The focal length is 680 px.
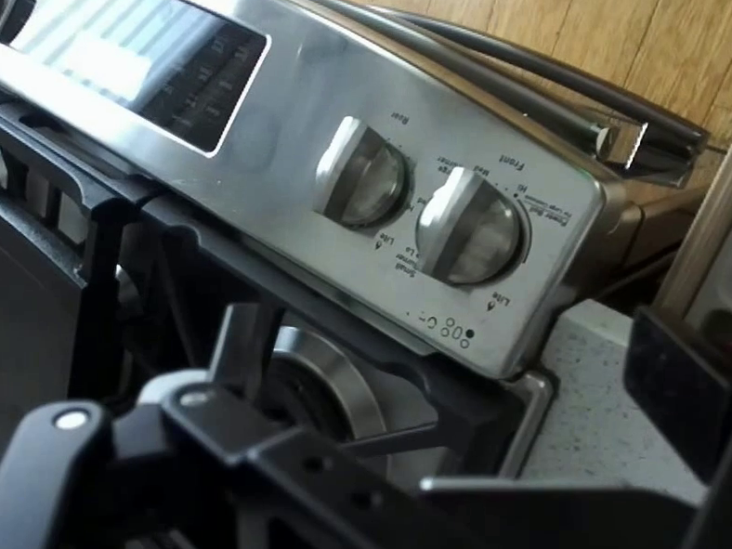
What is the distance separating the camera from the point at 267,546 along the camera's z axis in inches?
3.90

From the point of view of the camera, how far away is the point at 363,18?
454 millimetres

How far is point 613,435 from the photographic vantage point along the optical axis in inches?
13.11

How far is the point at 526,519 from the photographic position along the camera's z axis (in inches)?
3.61

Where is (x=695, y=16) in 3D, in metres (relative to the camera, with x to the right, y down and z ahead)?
(0.517, -0.409, 1.112)

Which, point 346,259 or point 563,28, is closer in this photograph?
point 346,259

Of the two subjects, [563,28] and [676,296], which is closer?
[676,296]

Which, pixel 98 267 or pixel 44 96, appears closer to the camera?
pixel 98 267

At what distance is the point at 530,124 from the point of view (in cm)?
35.7

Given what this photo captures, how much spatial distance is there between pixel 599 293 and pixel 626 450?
9.7cm

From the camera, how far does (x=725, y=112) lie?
110.9 centimetres

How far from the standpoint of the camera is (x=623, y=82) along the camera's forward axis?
1184 millimetres

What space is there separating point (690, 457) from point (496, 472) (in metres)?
0.219

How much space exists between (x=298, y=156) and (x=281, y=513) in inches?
13.04

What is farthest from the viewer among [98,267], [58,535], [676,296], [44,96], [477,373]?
[44,96]

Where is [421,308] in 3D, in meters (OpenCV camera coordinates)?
(0.028, 0.017, 0.351)

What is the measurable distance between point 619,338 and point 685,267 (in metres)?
0.078

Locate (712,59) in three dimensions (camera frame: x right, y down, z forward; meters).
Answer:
(0.540, -0.338, 1.109)

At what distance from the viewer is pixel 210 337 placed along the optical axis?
1.481 ft

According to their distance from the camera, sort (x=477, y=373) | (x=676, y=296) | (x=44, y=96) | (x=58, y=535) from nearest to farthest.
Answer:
1. (x=58, y=535)
2. (x=477, y=373)
3. (x=676, y=296)
4. (x=44, y=96)

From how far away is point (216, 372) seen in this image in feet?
0.409

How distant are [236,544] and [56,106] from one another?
1.654 feet

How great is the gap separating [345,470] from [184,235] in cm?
36.8
